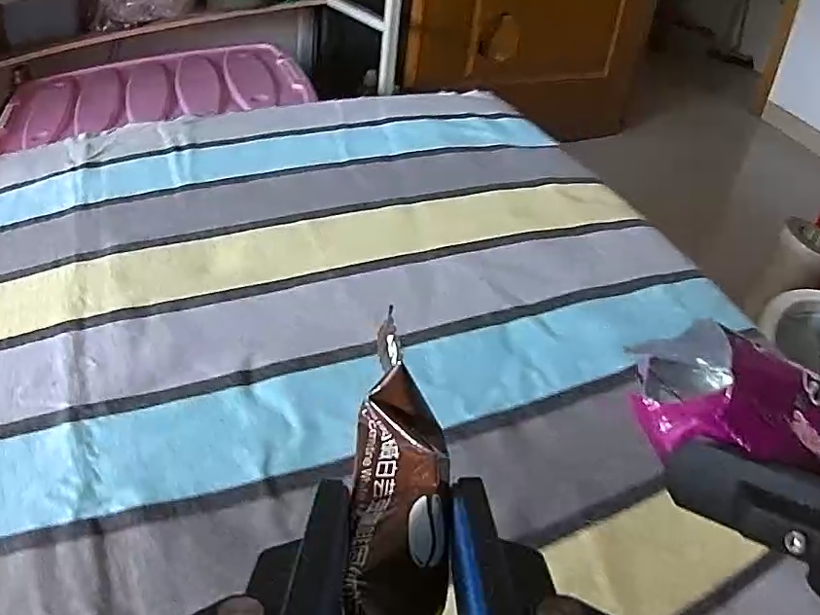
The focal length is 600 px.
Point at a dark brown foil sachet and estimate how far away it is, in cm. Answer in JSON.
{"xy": [396, 571], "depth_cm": 10.9}
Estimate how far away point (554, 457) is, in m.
0.218
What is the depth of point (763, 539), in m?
0.103
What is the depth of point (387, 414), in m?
0.125
